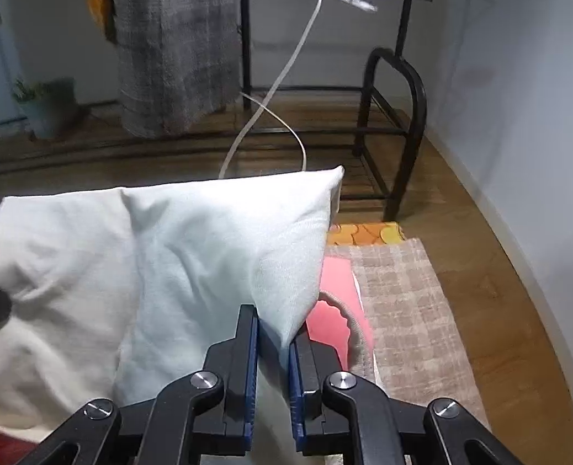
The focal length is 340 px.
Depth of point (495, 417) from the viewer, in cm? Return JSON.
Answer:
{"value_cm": 49}
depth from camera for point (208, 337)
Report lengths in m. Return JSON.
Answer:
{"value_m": 0.14}
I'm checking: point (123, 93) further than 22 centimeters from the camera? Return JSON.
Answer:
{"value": true}
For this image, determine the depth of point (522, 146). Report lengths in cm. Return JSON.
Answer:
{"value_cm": 69}
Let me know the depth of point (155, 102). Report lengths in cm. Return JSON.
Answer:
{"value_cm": 42}
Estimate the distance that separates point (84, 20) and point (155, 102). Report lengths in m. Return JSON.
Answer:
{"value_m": 0.81}
